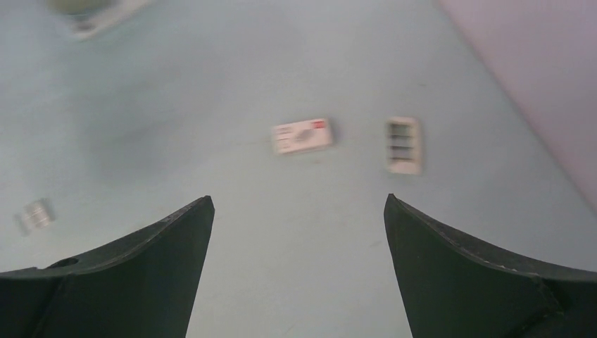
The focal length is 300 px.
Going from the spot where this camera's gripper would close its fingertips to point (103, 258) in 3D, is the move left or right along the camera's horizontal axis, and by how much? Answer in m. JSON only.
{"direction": "left", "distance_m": 0.048}

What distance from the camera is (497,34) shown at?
34.5cm

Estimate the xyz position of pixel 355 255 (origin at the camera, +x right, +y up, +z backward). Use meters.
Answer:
(0.055, -0.088, -0.309)

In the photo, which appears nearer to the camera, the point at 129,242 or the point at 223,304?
the point at 129,242

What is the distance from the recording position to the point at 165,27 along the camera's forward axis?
14.09 inches

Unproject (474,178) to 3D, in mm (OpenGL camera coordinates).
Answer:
(195, -11, -340)

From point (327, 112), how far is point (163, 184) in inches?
7.60

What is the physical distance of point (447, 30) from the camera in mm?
388

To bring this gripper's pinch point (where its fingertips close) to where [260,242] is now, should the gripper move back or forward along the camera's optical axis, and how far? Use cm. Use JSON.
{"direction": "forward", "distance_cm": 15.5}

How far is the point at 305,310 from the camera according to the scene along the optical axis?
292 mm

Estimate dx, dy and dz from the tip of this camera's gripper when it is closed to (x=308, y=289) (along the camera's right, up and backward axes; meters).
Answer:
(0.008, -0.101, -0.148)

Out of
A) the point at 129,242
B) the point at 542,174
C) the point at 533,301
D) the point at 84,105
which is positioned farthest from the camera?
the point at 542,174

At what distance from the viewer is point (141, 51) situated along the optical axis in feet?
1.140

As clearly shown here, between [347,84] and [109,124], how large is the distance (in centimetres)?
26.7

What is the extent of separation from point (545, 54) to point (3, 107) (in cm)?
57.0

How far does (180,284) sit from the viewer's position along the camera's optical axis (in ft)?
0.354

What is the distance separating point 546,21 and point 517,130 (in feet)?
0.393

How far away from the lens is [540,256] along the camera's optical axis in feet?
1.061

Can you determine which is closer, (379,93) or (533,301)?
(533,301)

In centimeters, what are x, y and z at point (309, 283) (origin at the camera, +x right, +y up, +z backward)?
(0.8, -11.3, -29.9)

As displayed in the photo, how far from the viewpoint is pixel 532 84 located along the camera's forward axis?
33.5 cm

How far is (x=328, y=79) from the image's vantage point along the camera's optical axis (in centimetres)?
35.7

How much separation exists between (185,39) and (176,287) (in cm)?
33.1

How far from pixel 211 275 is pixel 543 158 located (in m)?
0.394

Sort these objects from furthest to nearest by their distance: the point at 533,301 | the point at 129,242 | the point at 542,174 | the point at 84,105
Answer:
the point at 542,174, the point at 84,105, the point at 129,242, the point at 533,301

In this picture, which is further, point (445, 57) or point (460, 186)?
point (445, 57)

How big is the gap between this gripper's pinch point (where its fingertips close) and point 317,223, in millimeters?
170
